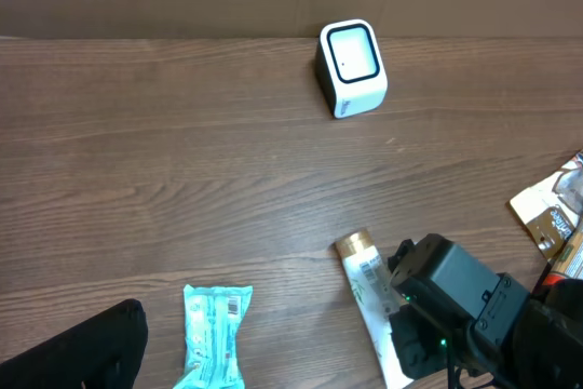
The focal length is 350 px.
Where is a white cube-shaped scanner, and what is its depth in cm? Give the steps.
Position in the image: (350, 70)
Opposite edges: (336, 22), (361, 112)
Size in pixels = √((361 - 336)² + (112 - 22)²) = 93 px
True size ≈ 13.9 cm
Distance = focal length · true size / size in pixels = 350 · 13.9 / 93 = 52.3 cm
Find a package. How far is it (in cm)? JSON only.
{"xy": [550, 205], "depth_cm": 57.7}
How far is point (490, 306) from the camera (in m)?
0.25
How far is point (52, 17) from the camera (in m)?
0.52
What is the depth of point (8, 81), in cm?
50.6
